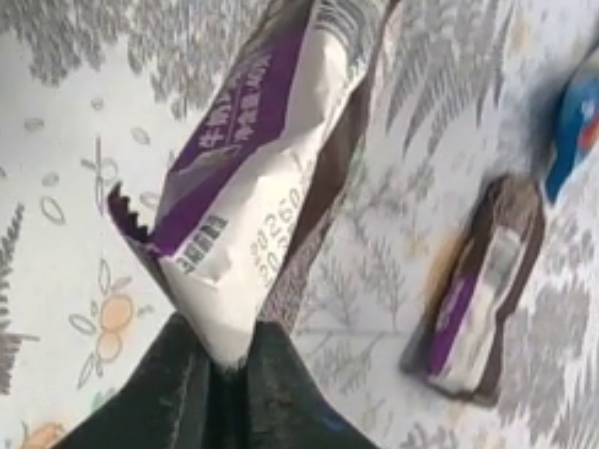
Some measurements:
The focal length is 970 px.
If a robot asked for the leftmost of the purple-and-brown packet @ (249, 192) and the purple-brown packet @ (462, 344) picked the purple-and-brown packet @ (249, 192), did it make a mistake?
No
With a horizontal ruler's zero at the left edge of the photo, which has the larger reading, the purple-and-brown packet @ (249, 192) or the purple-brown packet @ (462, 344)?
The purple-brown packet
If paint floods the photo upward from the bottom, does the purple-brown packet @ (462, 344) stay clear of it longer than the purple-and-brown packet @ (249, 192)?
No
